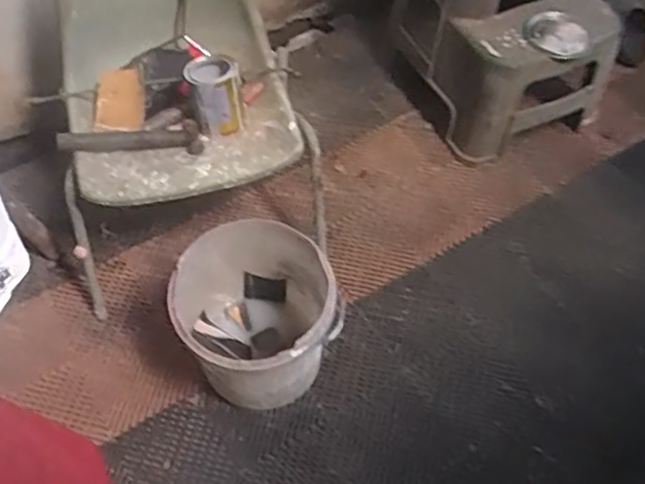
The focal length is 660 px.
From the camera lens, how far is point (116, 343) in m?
1.473

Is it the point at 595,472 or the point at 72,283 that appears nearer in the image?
the point at 595,472

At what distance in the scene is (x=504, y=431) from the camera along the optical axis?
1379 mm

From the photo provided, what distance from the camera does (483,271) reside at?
1.584 meters

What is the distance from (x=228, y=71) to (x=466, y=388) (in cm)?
82.4

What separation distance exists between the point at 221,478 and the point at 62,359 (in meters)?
0.452

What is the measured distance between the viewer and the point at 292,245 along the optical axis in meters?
1.291

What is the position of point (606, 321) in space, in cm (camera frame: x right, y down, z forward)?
(63.8, 18.0, 152.7)

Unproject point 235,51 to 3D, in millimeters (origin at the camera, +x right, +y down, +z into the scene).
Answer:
(-196, -426, 1477)

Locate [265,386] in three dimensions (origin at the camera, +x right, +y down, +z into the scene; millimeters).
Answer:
(-108, 270, 1237)

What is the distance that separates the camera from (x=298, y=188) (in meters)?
1.690

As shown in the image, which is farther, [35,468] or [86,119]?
[86,119]

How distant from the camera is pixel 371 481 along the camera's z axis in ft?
4.365

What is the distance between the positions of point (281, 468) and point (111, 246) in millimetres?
661

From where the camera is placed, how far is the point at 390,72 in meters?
1.909

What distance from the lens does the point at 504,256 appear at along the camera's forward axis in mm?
1620

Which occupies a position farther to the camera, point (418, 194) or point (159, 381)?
point (418, 194)

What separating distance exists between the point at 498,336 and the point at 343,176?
0.559 metres

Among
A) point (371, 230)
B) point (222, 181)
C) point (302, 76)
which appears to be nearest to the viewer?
point (222, 181)

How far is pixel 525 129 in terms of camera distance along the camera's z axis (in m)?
1.745

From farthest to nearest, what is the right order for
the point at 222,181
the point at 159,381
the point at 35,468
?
the point at 159,381 > the point at 222,181 > the point at 35,468

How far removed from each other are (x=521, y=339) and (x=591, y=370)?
155mm

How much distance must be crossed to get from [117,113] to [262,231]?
0.385 metres
